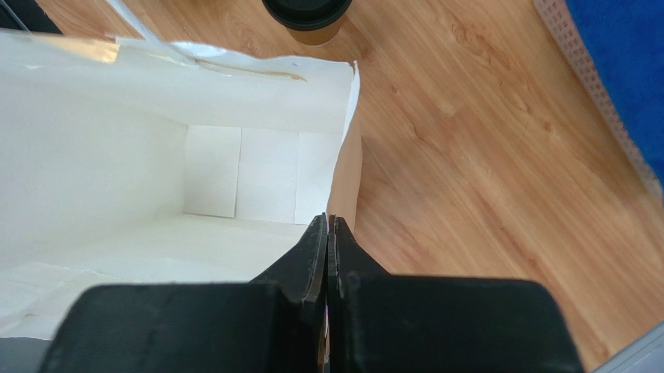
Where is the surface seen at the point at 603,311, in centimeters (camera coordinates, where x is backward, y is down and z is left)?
(-39.4, 15.0, -32.8)

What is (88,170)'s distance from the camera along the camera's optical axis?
26.3 cm

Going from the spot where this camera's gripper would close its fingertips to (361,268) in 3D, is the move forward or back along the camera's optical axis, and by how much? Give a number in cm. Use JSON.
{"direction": "back", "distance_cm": 6.3}

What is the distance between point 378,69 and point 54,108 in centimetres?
30.7

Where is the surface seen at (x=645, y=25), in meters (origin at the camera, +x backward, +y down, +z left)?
(-0.259, -0.125, -0.247)

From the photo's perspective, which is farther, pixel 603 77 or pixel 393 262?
pixel 393 262

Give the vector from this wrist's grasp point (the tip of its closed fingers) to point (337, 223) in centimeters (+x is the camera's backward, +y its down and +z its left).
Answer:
(2.0, -0.3, -0.5)

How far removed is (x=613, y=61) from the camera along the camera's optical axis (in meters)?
0.272

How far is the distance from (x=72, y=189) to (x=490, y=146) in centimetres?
41.0

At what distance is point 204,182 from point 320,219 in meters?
0.303

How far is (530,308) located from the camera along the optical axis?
3.2 cm

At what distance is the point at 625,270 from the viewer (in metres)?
0.390

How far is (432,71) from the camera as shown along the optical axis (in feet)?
1.270

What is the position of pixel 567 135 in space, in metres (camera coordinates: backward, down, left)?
(-0.384, -0.058, -0.278)

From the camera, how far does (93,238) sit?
27.3 centimetres

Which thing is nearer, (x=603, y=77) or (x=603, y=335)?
(x=603, y=77)

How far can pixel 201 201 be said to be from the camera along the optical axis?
0.404 metres

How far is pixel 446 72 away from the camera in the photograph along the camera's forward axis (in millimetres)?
387

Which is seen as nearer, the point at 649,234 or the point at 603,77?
the point at 603,77

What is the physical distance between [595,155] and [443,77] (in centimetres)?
19.8

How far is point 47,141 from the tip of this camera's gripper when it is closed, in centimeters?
21.3

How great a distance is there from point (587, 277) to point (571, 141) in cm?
16.3

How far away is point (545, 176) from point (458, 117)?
123mm

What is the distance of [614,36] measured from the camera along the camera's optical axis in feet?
0.875

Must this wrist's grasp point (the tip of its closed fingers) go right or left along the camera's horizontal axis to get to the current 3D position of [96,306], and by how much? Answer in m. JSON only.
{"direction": "left", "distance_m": 0.022}
